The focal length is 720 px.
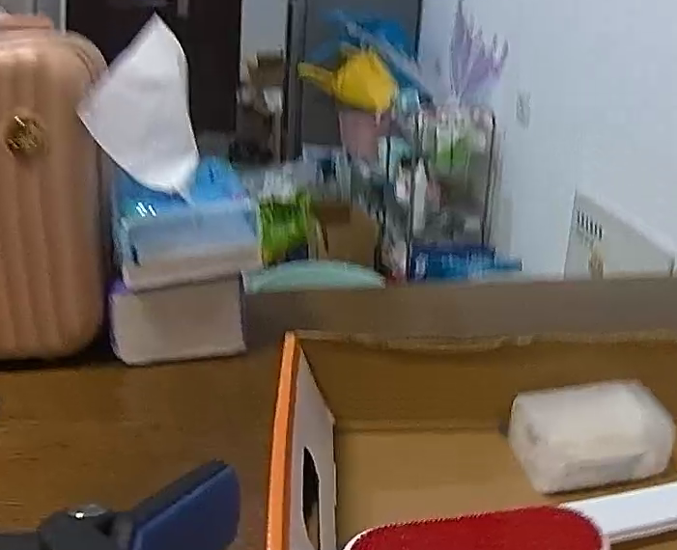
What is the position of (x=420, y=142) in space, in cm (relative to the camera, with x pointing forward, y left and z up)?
(208.5, -23.5, 39.0)

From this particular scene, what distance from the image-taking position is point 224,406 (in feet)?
1.583

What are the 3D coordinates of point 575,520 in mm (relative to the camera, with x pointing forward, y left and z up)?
(328, -114, -122)

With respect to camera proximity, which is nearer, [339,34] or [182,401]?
[182,401]

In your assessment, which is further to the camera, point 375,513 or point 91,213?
point 91,213

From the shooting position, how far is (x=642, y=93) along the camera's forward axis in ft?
4.362

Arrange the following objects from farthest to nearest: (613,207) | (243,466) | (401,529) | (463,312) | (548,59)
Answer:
(548,59) → (613,207) → (463,312) → (243,466) → (401,529)

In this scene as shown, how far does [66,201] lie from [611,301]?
19.24 inches

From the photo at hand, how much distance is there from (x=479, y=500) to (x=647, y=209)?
1.114 meters

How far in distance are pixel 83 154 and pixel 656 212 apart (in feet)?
3.765

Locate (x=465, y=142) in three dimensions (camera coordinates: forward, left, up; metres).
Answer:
(2.063, -0.363, 0.389)

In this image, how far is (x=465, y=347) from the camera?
1.412 ft

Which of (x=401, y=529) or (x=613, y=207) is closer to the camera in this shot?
(x=401, y=529)

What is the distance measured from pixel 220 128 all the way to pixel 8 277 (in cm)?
434.1

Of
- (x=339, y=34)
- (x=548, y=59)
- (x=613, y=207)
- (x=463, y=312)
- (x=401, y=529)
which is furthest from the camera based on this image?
(x=339, y=34)

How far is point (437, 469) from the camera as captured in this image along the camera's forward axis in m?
0.414

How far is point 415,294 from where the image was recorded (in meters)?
0.656

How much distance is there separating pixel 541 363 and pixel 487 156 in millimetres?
1751

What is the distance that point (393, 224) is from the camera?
2.307 metres

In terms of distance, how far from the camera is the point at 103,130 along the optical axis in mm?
468

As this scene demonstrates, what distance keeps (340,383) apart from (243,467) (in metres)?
0.078

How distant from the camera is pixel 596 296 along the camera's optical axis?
66.4cm

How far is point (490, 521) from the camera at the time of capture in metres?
0.329
